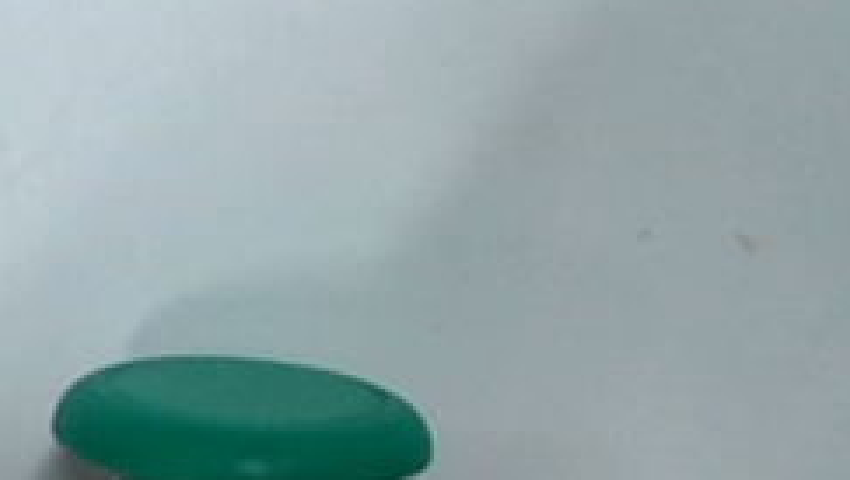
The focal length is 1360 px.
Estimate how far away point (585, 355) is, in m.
0.203
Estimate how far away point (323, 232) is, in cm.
19.9
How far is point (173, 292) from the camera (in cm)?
19.8
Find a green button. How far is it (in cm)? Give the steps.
Position in the image: (239, 450)
Edge pixels: (71, 450), (428, 450)
Size in pixels = 428 - 71 = 357 px
Real size ≈ 4.2 cm
Distance from the camera = focal length · real size / size in pixels = 1360 · 4.2 / 357 = 16.0 cm
